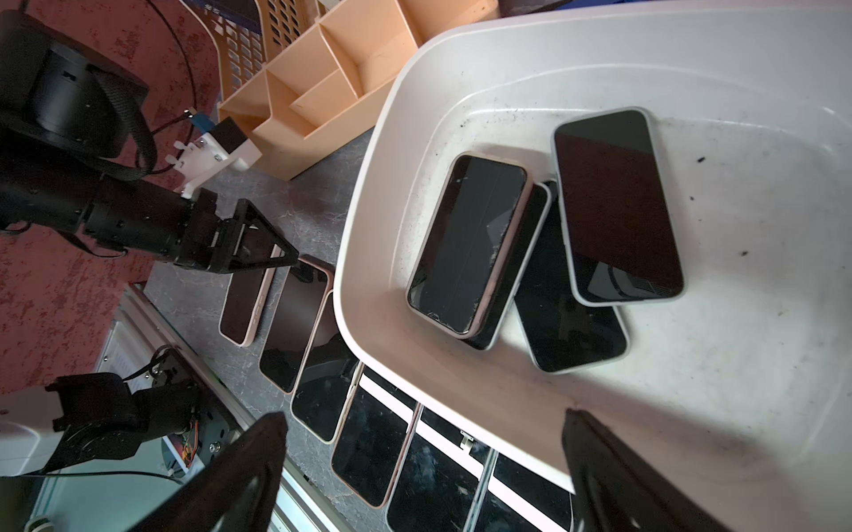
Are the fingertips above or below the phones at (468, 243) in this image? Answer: below
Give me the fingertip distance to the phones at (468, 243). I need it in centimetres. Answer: 19.6 centimetres
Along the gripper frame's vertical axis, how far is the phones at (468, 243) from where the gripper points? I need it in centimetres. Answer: down 2.0 centimetres
